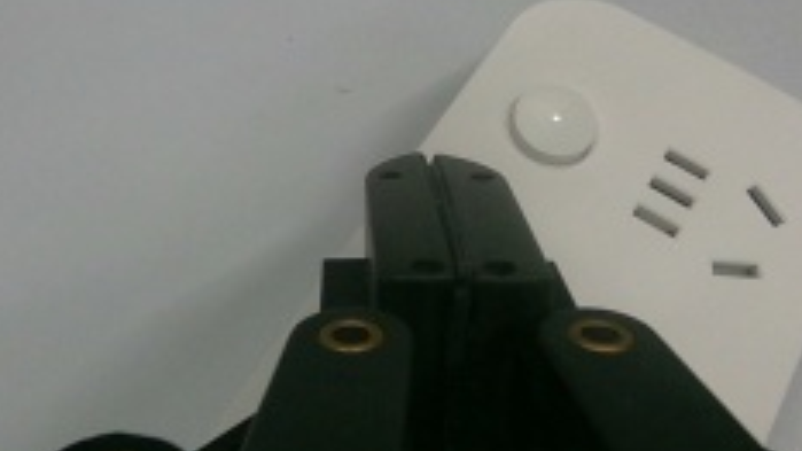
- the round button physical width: 15 millimetres
